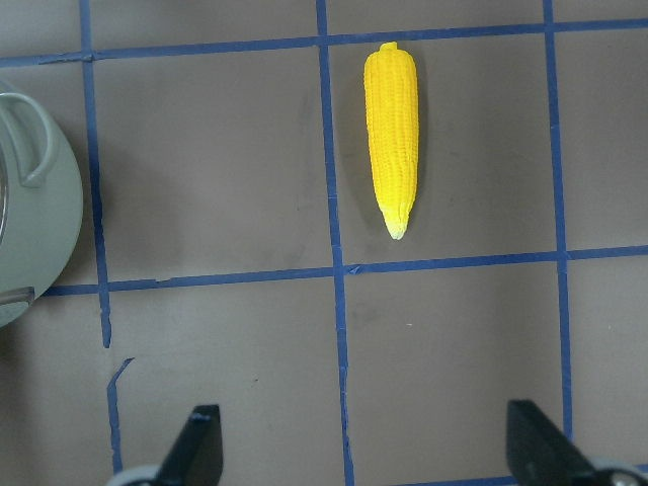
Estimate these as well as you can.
Along the camera's viewing axis, the spot at pixel [515, 124] is 19 inches out.
The camera sees the spot at pixel [306, 19] at a depth of 19 inches.
The camera is separated from the spot at pixel [80, 449] by 19 inches.
The spot at pixel [484, 132] is at a depth of 19 inches.
Looking through the camera, the spot at pixel [421, 201] is about 19 inches away.
The scene depth at the spot at pixel [481, 375] is 20 inches.
The Euclidean distance from the spot at pixel [421, 201] to the spot at pixel [484, 132] measures 4 inches.
